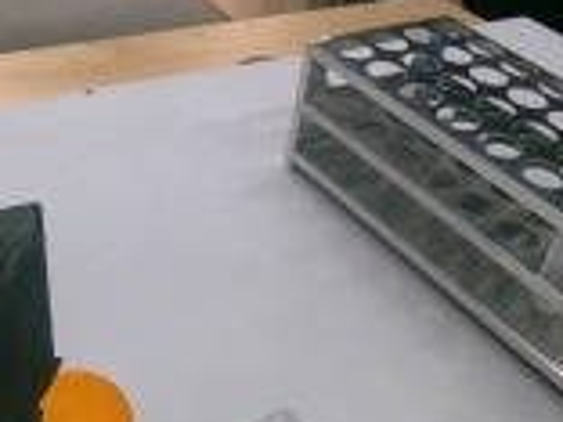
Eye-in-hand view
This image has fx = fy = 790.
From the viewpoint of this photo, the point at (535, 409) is 12.3in away.
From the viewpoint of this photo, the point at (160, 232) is 14.3in away.
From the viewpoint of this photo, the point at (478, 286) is 13.4in away.
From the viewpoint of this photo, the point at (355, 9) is 27.4in away.
